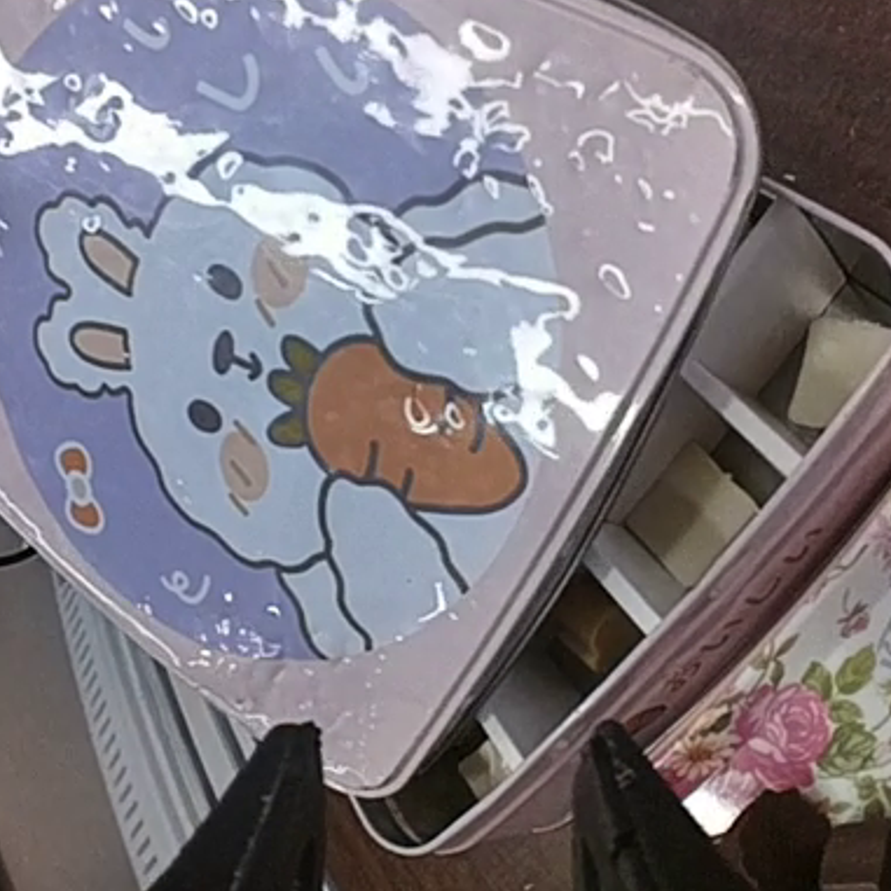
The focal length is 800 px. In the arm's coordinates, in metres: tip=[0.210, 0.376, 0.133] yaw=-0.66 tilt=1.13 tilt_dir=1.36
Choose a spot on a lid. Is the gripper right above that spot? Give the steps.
Lid: pixel (361, 209)
Where the gripper would land: (759, 734)
Gap right in the image ≈ -0.013 m
Gap up in the image ≈ 0.093 m
Image right, in the arm's axes = (cos(yaw), sin(yaw)) = (cos(-0.66), sin(-0.66)) = (0.790, -0.613)
Image up, in the arm's axes = (-sin(yaw), cos(yaw)) = (0.613, 0.790)
Move = gap right × image right + gap up × image up = -0.013 × (0.790, -0.613) + 0.093 × (0.613, 0.790) = (0.047, 0.081) m
New position = tip + move = (0.210, 0.376) + (0.047, 0.081) = (0.257, 0.457) m
Distance to move = √(0.047² + 0.081²) = 0.094 m
Lined up (within 0.02 m)? 0.094 ≥ 0.02, so no
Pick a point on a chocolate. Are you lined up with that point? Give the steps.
Chocolate: pixel (866, 866)
Where the gripper would land: (759, 734)
Gap right in the image ≈ 0.029 m
Gap up in the image ≈ -0.032 m
Image right, in the arm's axes = (cos(yaw), sin(yaw)) = (cos(-0.66), sin(-0.66)) = (0.790, -0.613)
Image up, in the arm's axes = (-sin(yaw), cos(yaw)) = (0.613, 0.790)
Move = gap right × image right + gap up × image up = 0.029 × (0.790, -0.613) + (-0.032) × (0.613, 0.790) = (0.003, -0.043) m
New position = tip + move = (0.210, 0.376) + (0.003, -0.043) = (0.213, 0.333) m
Distance to move = √(0.003² + (-0.043)²) = 0.043 m
Lined up (within 0.02 m)? 0.043 ≥ 0.02, so no
